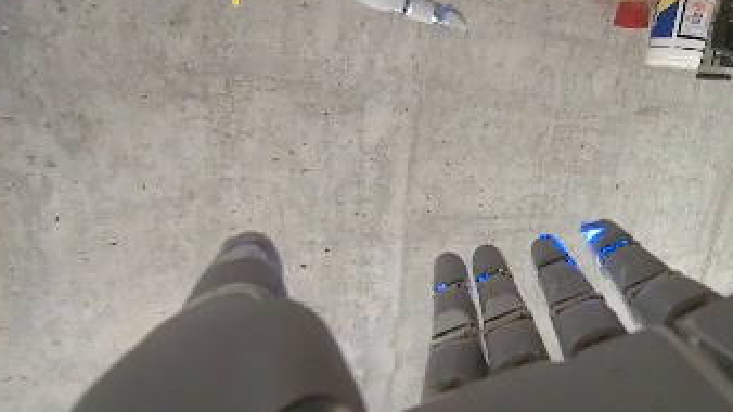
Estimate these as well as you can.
range to the point at (523, 228) = 1173 mm.
the point at (679, 163) depth (from camera) = 1329 mm.
camera depth of the point at (599, 59) = 1134 mm.
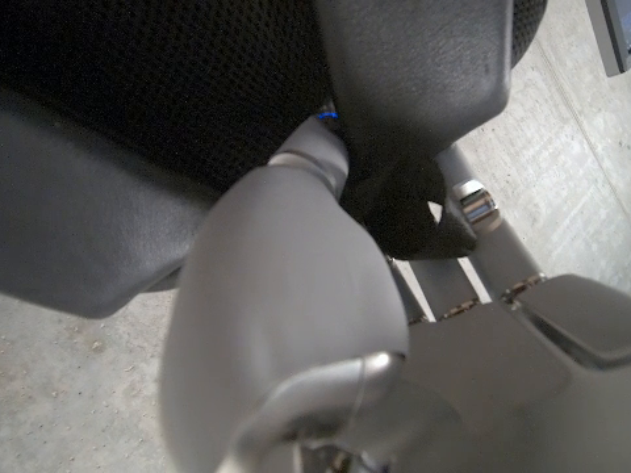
range to the point at (155, 326) = 755 mm.
the point at (613, 112) depth (from camera) = 1251 mm.
camera depth of the point at (494, 142) = 1066 mm.
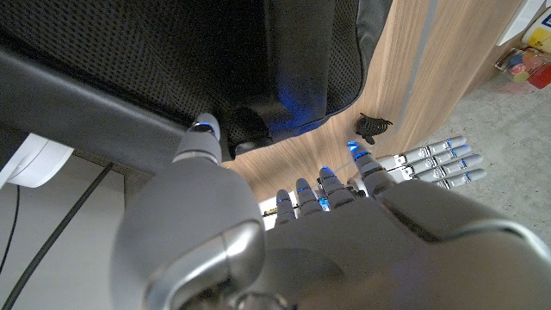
range to the point at (234, 86) = 163 mm.
the point at (365, 62) depth (from camera) = 201 mm.
camera depth of the point at (457, 73) = 496 mm.
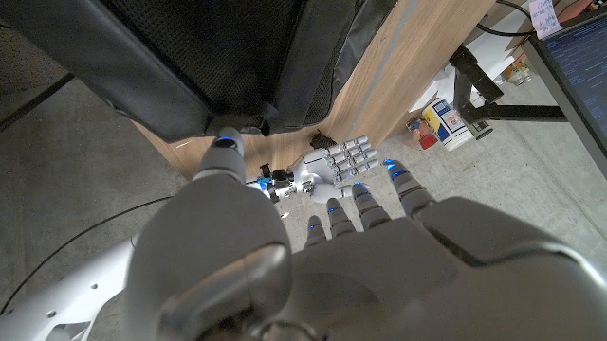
range to the point at (418, 125) = 1019 mm.
the point at (121, 143) depth (from camera) = 913 mm.
camera depth of the point at (288, 143) = 561 mm.
